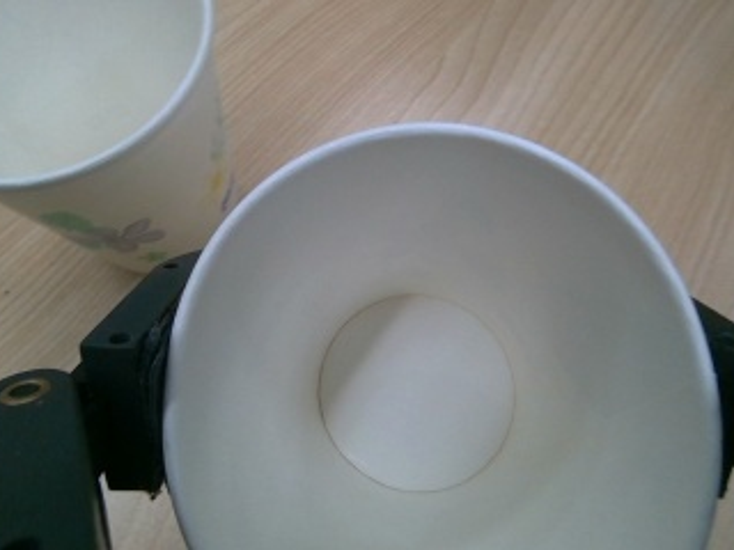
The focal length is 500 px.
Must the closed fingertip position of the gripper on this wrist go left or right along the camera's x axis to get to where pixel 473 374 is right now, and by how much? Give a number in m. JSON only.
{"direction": "right", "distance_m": 0.022}

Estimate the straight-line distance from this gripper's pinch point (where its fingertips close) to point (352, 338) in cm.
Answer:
1.8

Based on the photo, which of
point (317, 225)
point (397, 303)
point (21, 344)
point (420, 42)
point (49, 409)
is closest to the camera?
point (49, 409)

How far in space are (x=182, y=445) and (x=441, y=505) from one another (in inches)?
2.30

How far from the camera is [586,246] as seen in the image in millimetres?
81

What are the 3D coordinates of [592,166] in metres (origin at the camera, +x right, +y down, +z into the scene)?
(0.083, -0.040, 0.188)

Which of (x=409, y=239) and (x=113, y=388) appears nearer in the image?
(x=113, y=388)

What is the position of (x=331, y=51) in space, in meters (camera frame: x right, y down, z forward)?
(-0.014, -0.090, 0.199)

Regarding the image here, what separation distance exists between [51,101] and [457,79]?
0.468ft

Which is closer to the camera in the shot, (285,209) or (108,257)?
(285,209)

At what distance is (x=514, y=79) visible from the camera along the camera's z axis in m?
0.199

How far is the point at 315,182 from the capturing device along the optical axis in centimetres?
7.8

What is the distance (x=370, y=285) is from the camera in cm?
11.8

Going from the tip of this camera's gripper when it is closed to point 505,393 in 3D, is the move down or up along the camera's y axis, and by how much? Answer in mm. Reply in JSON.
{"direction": "down", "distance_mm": 20}

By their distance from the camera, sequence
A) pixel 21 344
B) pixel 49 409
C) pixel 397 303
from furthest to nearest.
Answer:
pixel 21 344, pixel 397 303, pixel 49 409

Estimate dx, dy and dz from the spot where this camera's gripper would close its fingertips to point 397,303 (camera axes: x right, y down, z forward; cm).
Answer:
(0.4, 0.0, 1.5)

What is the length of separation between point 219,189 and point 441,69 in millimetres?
108

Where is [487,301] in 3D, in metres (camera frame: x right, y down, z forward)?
(0.027, 0.006, 0.113)

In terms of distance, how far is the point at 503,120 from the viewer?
0.631 ft

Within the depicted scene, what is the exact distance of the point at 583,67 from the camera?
20.3cm

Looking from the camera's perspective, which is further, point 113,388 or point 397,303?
point 397,303

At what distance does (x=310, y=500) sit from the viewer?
0.090 m

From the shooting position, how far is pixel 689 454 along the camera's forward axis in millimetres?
69

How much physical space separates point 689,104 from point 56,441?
0.233 m

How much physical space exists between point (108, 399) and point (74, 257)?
0.119 meters

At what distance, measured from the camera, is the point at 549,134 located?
19.1 cm

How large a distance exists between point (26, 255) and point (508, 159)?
0.536 feet
